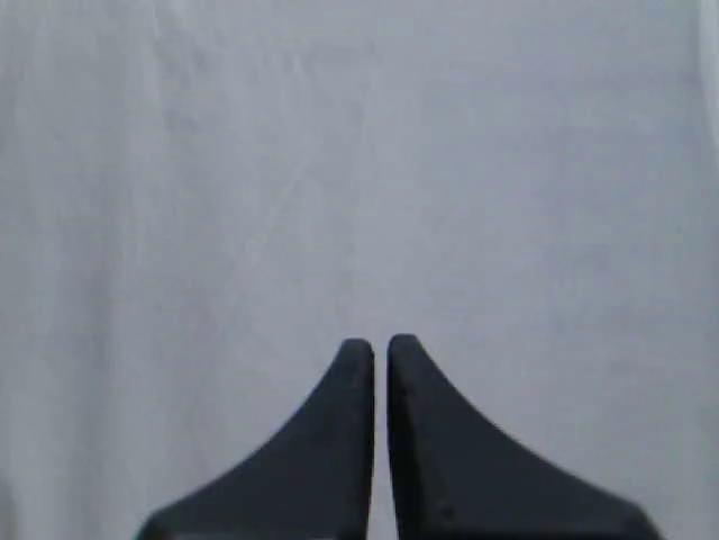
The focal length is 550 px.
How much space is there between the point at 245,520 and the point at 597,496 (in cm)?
3.6

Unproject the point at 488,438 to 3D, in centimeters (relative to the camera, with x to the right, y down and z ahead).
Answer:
(1.7, 2.6, 7.5)

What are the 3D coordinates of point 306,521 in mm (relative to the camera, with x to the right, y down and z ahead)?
(-5, 26, 54)

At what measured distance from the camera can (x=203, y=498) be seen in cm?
6.1

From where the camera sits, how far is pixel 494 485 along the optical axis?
0.201 ft

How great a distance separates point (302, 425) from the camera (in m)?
0.08

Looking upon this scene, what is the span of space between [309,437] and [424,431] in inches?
0.63

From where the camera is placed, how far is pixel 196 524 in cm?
5.4

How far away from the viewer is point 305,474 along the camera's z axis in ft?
0.22

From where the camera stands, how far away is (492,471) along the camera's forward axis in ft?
0.21

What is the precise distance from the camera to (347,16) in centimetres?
32.7

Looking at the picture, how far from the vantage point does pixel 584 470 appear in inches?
11.36

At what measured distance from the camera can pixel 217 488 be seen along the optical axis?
63 mm

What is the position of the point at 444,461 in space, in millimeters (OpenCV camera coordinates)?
(10, 26, 68)
